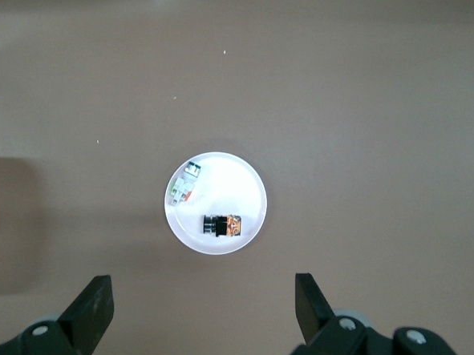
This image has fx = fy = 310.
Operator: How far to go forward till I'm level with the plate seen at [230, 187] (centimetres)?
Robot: 41.3
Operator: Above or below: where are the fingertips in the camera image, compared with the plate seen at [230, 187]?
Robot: Below.
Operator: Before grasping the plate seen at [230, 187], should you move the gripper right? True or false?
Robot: True.
